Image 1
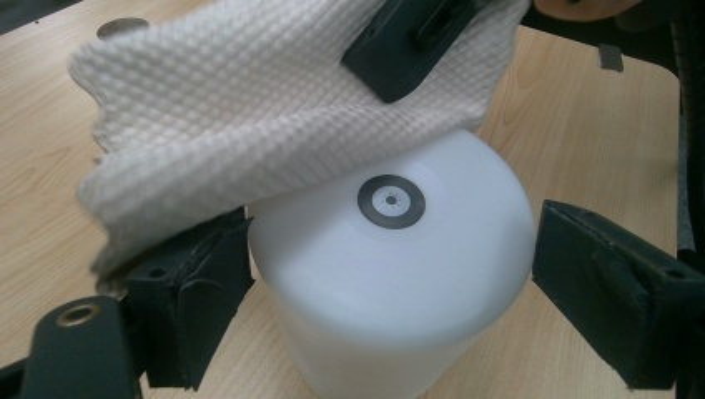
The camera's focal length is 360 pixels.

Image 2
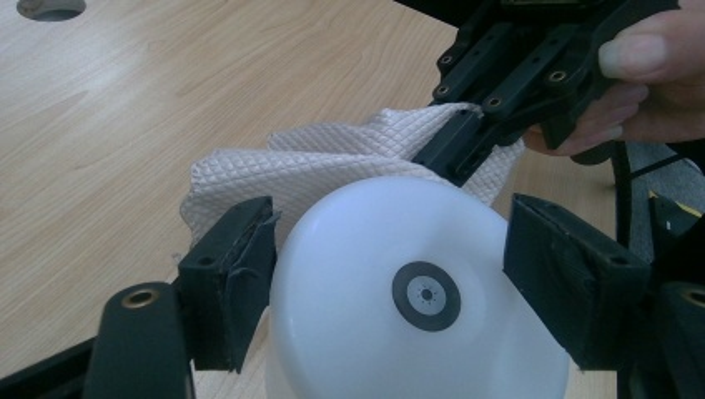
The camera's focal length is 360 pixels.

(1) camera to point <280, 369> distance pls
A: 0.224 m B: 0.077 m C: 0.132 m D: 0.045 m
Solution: B
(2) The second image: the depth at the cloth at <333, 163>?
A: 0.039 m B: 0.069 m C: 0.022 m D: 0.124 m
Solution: D
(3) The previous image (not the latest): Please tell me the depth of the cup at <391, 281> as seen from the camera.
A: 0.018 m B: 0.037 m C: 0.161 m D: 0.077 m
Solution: D
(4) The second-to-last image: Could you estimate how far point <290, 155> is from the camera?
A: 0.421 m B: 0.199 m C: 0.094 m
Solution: C
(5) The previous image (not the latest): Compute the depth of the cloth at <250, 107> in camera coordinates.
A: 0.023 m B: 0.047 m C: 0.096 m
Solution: C
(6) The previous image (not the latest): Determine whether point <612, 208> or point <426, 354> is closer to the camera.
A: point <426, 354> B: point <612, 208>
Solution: A
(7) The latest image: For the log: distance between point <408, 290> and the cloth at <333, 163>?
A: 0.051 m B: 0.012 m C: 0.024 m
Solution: A
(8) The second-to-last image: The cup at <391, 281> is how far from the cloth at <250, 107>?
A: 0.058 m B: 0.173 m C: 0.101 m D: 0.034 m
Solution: A
